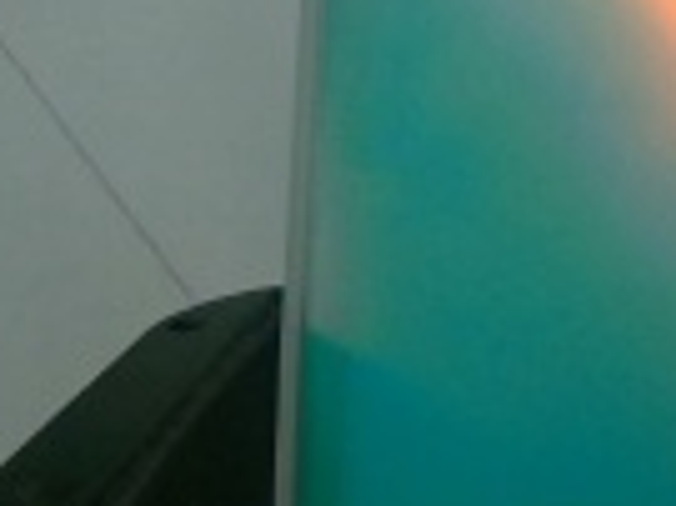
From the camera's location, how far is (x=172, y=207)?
0.674 ft

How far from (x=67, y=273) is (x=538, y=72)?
5.60 inches

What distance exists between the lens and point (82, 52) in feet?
0.73

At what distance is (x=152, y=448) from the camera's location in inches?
2.82

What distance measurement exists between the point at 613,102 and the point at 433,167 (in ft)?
0.05

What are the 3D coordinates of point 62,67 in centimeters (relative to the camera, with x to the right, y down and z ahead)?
(-4.9, -3.4, 22.4)

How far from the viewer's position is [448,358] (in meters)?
0.08

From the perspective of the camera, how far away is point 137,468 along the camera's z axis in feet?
0.23

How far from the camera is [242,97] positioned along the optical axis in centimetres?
20.9

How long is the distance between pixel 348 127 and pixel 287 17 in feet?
0.44

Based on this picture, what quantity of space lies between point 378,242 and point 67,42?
15.8cm

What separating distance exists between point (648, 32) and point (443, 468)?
0.04 m

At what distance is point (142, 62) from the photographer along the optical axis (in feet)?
0.72

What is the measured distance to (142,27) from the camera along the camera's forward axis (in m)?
0.22

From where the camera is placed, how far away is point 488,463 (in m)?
0.08

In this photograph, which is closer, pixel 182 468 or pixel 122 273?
pixel 182 468

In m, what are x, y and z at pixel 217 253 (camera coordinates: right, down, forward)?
(-0.019, 0.000, 0.199)

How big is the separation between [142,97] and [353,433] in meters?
0.14

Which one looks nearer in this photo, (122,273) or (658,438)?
(658,438)

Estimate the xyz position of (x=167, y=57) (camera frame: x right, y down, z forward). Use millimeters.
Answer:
(-30, -36, 217)
